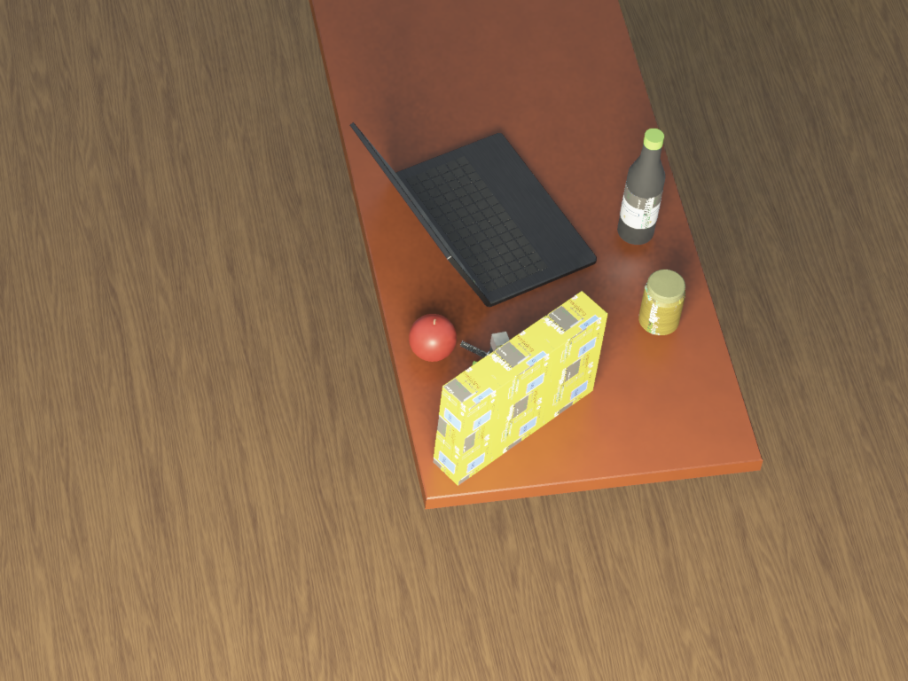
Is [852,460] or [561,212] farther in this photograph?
[852,460]

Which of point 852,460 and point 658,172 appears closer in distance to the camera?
point 658,172

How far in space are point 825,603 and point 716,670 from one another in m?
0.253

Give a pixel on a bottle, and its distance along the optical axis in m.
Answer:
(643, 192), 4.752 m

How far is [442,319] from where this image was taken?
15.229ft

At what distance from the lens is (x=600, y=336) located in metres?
4.549

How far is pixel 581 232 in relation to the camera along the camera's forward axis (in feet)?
15.942

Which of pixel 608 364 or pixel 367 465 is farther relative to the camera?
pixel 367 465

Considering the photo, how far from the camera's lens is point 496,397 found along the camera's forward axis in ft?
14.507

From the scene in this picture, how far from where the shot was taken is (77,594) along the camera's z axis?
17.165 feet

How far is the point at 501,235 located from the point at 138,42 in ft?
4.844

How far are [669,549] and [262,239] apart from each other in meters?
1.010

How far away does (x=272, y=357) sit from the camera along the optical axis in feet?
18.319

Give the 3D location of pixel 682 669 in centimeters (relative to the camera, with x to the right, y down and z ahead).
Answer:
(39.8, 57.4, 523.6)

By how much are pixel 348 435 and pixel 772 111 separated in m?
1.200

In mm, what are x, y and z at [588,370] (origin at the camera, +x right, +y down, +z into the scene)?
(206, 45, 4599)

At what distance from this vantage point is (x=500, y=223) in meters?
4.842

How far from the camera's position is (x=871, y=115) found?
19.957ft

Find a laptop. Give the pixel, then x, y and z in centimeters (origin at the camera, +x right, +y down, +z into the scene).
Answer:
[490, 218], at (5.9, -19.7, 484.5)
